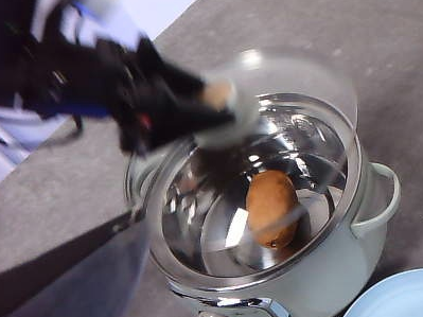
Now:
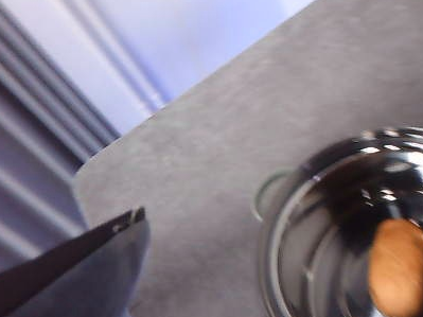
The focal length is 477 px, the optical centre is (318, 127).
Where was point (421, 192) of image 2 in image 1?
[285, 151]
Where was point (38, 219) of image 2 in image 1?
out of view
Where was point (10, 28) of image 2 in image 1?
out of view
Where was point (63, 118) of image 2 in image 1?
out of view
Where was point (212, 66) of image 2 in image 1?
hidden
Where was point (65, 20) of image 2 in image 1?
out of view
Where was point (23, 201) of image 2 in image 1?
out of view
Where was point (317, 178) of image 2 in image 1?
[187, 154]
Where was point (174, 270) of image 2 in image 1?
hidden
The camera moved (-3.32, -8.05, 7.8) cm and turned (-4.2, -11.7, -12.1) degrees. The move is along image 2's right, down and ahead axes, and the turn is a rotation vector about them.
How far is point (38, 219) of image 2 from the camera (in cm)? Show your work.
Same point in image 1: out of view, so can't triangulate
Depth by eye ≈ 139.4 cm
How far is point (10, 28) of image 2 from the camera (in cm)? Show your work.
Same point in image 1: out of view, so can't triangulate
Depth by eye ≈ 124.1 cm
